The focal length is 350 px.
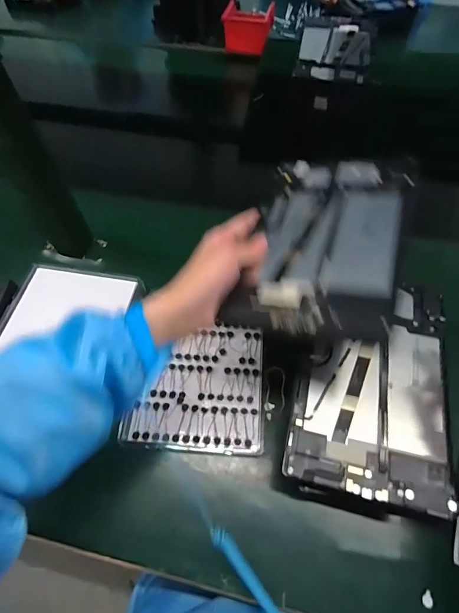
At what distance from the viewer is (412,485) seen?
0.314 metres

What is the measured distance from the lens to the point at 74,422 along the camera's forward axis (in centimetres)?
29.3

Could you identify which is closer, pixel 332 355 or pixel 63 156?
pixel 332 355

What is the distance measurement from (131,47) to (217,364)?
1.294 metres

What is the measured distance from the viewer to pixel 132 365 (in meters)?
0.297

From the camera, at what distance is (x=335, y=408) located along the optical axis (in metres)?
0.354

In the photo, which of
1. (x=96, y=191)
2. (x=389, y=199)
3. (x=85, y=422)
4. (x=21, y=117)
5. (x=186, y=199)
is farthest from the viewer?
(x=186, y=199)

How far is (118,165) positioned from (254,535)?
0.825m

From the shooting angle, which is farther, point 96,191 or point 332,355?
point 96,191

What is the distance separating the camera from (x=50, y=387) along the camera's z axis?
0.273 metres

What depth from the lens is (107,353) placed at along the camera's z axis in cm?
27.8

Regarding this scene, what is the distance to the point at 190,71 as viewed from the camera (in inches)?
35.32

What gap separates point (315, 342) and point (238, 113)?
80.2cm

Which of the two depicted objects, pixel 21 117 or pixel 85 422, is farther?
pixel 21 117

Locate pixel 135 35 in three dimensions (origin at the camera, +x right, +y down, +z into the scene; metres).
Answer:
(-0.320, -0.928, 1.207)

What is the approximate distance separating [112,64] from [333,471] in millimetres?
1473

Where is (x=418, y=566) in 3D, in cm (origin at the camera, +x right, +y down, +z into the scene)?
(19.0, 26.1, 35.4)

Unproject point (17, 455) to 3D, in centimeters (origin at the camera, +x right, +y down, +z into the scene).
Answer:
(-16.0, 11.2, 26.7)

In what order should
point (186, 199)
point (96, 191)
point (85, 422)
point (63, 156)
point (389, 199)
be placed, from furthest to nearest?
point (186, 199) > point (96, 191) > point (63, 156) > point (389, 199) > point (85, 422)

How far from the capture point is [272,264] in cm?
34.2

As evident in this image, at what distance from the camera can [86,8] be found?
110.1cm

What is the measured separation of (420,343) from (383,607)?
284mm
